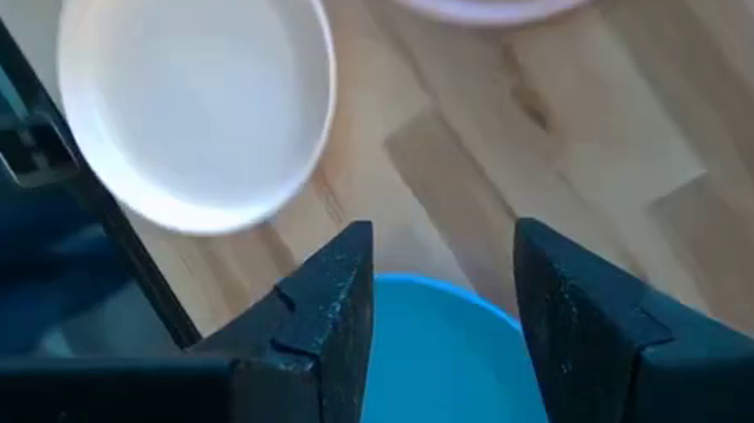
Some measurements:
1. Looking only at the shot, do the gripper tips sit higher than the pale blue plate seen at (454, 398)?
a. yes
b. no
a. yes
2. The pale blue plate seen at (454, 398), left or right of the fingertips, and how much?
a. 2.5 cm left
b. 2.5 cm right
b. 2.5 cm right
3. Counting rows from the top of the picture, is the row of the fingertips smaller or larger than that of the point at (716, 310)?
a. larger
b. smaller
b. smaller
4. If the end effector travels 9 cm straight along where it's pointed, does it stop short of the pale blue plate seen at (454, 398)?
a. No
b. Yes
b. Yes
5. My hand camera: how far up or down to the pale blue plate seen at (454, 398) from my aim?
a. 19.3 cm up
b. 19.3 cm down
b. 19.3 cm down
